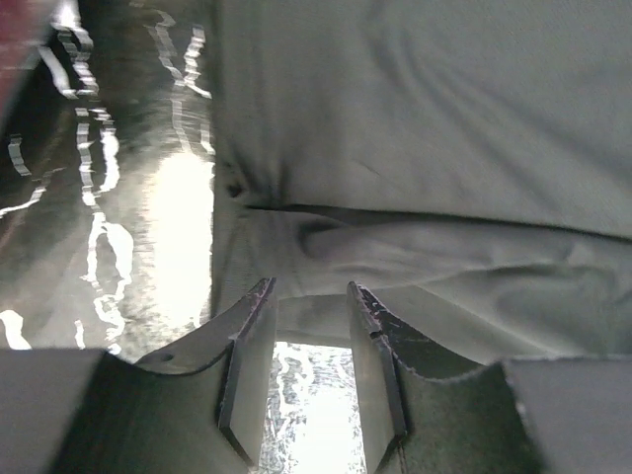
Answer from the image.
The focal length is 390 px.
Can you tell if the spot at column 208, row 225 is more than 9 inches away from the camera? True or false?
False

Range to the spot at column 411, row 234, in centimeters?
Approx. 19.3 centimeters

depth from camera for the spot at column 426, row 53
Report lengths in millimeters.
Approx. 165 millimeters

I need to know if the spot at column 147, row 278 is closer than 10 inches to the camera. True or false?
True

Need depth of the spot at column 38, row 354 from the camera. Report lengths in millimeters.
Approx. 34 millimeters

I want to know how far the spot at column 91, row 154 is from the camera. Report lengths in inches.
Approx. 6.6 inches

